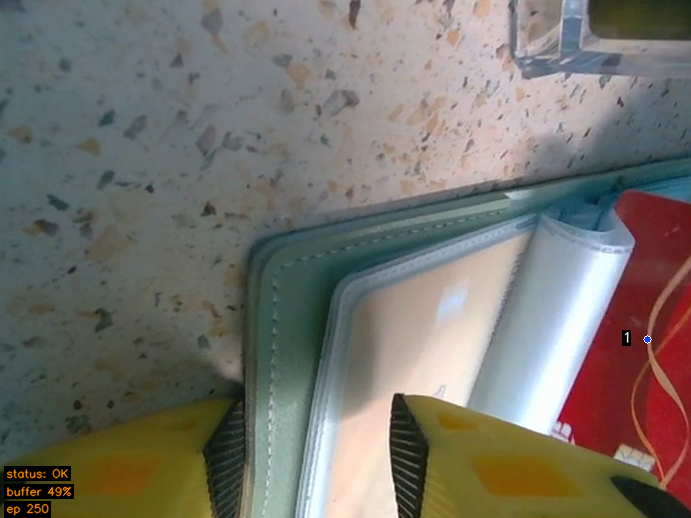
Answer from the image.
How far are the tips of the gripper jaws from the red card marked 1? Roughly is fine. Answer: 3 inches.
